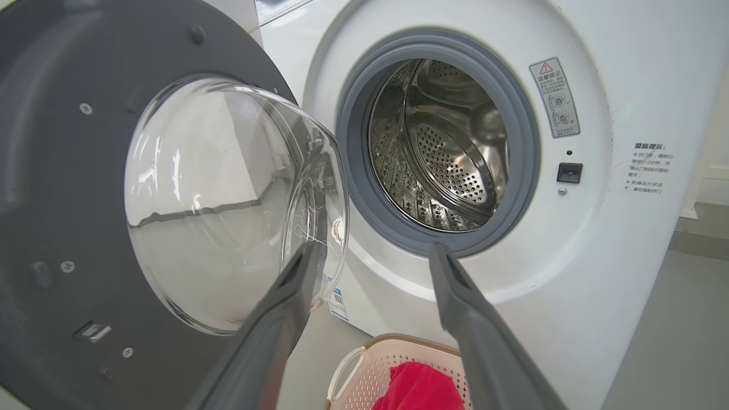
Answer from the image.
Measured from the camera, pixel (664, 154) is 23.3 centimeters away.
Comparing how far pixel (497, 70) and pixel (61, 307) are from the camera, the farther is pixel (497, 70).
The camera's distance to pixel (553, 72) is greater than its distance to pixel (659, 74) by 6.2 centimeters.
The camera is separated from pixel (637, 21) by 21.4 centimeters.
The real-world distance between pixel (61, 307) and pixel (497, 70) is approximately 42.5 centimeters.
